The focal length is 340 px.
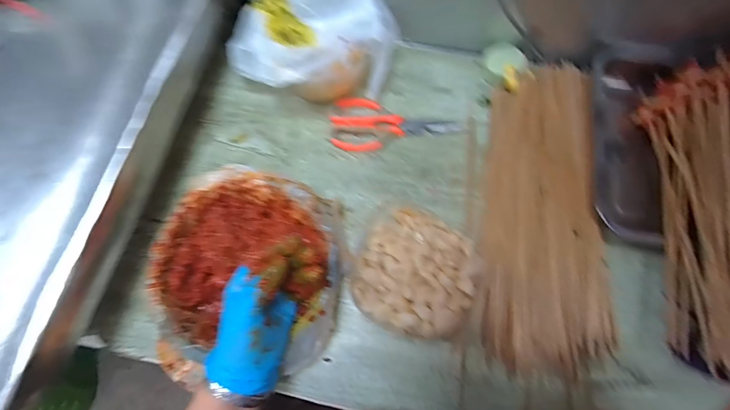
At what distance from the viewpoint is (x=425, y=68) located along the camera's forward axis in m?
0.558

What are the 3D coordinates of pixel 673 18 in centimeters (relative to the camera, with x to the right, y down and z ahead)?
(45.5, -27.5, 50.0)

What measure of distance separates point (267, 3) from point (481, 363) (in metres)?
0.552

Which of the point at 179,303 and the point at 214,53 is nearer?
the point at 179,303

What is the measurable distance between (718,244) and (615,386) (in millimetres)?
202

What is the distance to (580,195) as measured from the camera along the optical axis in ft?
1.499

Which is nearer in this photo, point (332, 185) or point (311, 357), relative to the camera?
point (311, 357)

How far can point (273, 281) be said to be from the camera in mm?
315

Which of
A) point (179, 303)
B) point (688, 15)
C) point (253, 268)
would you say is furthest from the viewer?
point (688, 15)

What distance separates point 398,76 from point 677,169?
409mm

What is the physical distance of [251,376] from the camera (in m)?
0.306

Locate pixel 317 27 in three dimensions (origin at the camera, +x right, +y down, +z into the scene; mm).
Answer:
(-72, -267, 511)

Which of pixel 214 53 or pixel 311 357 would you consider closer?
pixel 311 357

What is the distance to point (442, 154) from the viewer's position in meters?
0.501

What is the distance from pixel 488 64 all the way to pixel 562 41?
116 mm

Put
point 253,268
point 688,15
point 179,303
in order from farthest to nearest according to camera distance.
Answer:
point 688,15 > point 179,303 > point 253,268

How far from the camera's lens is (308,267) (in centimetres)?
32.6

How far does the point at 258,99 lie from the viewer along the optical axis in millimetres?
533

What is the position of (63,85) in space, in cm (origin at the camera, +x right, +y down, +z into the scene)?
(-39.0, -15.5, 44.0)

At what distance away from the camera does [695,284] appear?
382 millimetres

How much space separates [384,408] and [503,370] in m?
0.150

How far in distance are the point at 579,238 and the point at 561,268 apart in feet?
0.154

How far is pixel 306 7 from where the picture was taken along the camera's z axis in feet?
1.654
